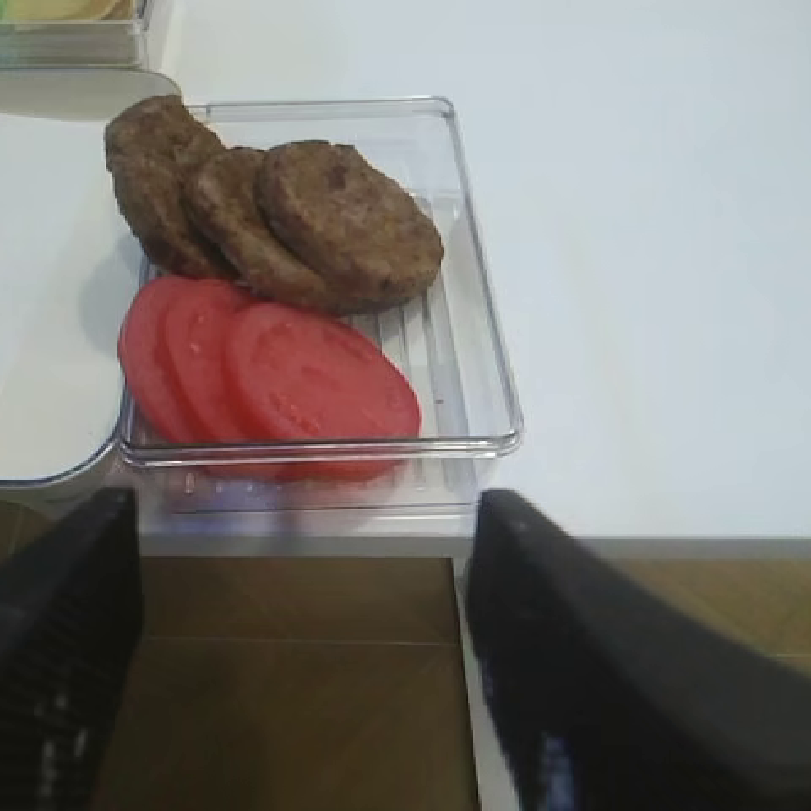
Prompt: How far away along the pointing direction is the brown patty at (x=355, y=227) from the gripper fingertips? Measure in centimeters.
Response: 22.9

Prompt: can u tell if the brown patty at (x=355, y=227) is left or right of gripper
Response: right

